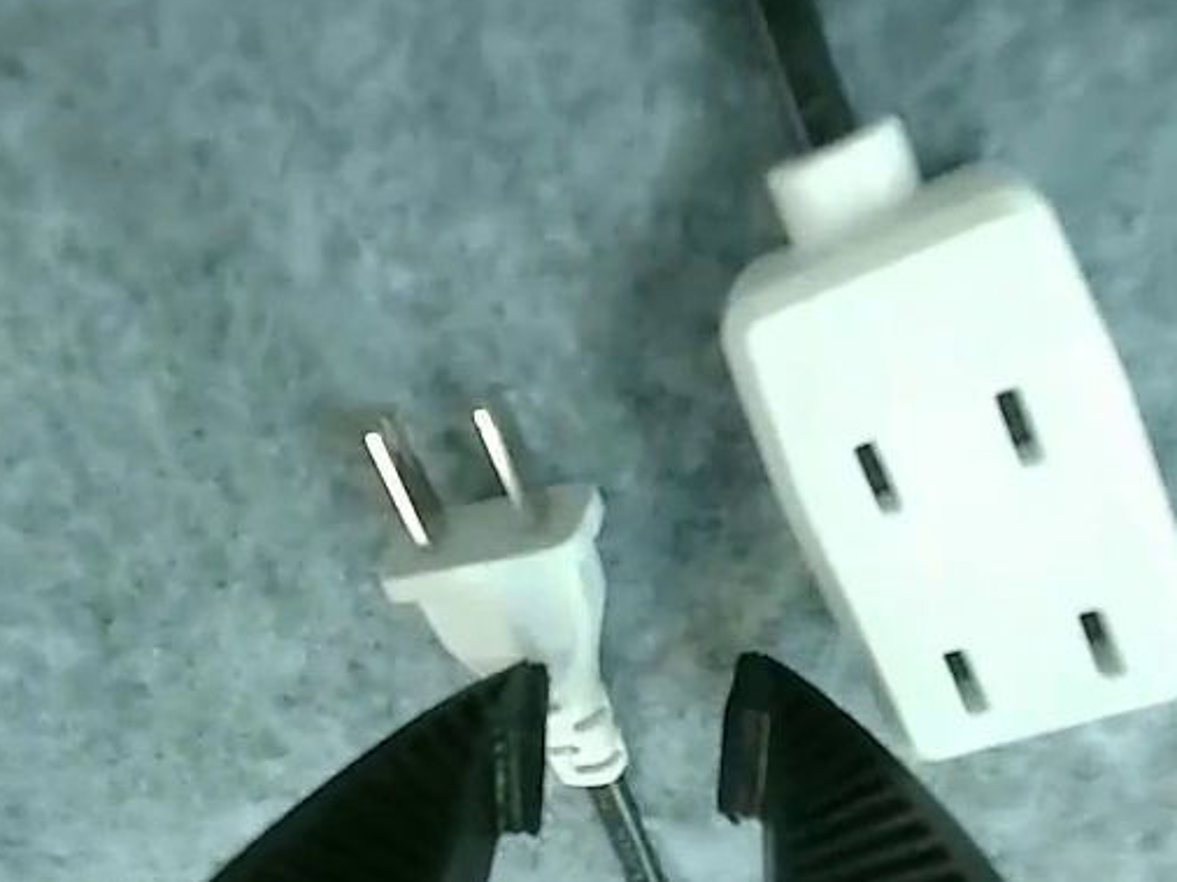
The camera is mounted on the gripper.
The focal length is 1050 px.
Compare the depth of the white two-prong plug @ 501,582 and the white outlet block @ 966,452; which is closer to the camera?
white outlet block
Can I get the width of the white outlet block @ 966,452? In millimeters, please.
30
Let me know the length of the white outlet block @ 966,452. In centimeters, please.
5.8
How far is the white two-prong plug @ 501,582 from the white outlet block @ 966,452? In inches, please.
2.0
